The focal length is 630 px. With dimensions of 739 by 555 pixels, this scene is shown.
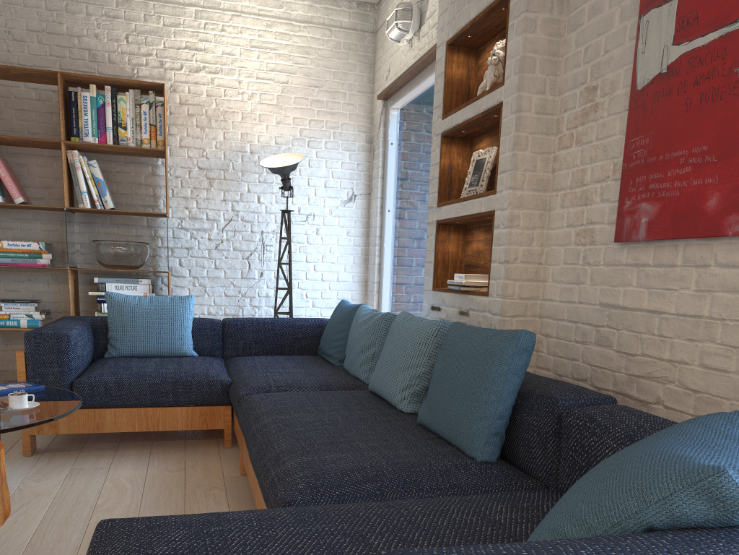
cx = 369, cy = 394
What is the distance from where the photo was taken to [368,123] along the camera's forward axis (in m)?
5.08

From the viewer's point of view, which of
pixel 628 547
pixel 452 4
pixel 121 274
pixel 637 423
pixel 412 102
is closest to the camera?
pixel 628 547

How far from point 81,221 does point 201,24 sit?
1690 millimetres

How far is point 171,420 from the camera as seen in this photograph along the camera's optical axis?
3349 mm

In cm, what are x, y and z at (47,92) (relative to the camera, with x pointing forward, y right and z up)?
(444, -227, 213)

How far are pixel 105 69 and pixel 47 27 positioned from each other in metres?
0.42

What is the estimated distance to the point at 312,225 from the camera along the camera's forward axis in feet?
16.8

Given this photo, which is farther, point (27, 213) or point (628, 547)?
point (27, 213)

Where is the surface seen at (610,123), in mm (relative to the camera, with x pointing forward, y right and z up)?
(2251, 861, 971)

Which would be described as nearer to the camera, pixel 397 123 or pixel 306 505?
pixel 306 505

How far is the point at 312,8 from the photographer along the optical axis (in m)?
4.80

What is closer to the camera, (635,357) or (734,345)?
(734,345)

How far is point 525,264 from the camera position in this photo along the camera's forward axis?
2671 millimetres

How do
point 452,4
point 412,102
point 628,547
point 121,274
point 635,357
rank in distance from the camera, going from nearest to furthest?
point 628,547, point 635,357, point 452,4, point 412,102, point 121,274

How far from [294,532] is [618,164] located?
1.74 metres

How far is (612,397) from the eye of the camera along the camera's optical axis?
1.87 metres

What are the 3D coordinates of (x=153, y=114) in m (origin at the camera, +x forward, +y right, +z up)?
(4.34, -1.49, 1.93)

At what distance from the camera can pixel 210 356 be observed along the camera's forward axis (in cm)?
411

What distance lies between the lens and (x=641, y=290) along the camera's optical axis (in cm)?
211

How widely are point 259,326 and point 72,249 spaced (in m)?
1.53

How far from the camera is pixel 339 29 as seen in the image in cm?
488

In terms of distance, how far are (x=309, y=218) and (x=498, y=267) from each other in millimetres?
2749

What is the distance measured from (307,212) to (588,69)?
9.95ft
